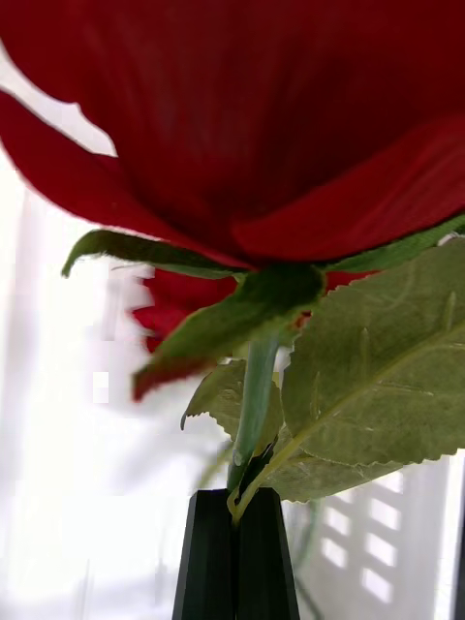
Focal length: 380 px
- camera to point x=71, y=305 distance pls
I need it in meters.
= 0.226
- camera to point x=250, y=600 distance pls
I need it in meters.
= 0.073
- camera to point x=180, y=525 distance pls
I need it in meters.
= 0.260
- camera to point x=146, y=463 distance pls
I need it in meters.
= 0.249
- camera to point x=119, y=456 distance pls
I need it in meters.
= 0.241
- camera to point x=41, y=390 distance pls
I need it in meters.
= 0.220
